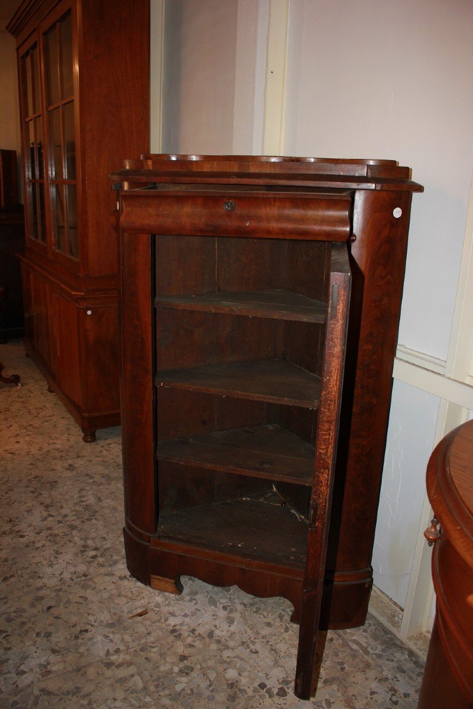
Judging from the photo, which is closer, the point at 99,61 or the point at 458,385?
the point at 458,385

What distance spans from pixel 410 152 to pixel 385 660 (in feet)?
4.79

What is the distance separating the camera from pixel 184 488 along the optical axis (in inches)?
77.1

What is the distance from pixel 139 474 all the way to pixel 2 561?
667mm

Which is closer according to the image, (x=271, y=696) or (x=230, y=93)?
(x=271, y=696)

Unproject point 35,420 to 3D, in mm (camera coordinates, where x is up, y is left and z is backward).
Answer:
(-393, 1185, -3178)

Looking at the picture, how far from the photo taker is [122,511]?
231 cm

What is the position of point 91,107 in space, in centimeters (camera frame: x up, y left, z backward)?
(116, 68, -253)

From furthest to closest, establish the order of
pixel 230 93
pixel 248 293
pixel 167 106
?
pixel 167 106 > pixel 230 93 > pixel 248 293

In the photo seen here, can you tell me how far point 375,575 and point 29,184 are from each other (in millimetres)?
3288

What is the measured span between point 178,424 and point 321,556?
0.78 metres

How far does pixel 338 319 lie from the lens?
117 cm

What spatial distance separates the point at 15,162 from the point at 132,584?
418 cm

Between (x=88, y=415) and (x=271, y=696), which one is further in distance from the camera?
(x=88, y=415)

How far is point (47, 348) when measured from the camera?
11.5ft

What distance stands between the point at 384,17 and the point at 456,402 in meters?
1.09

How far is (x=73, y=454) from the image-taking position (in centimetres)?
281

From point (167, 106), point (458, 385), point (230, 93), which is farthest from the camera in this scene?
point (167, 106)

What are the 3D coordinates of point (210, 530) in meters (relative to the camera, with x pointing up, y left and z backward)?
(-0.60, 0.09, -1.82)

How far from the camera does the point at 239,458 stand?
1.72m

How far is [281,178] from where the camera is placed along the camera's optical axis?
1416mm

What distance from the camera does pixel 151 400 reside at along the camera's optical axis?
1687mm

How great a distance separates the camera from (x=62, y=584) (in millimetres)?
1853
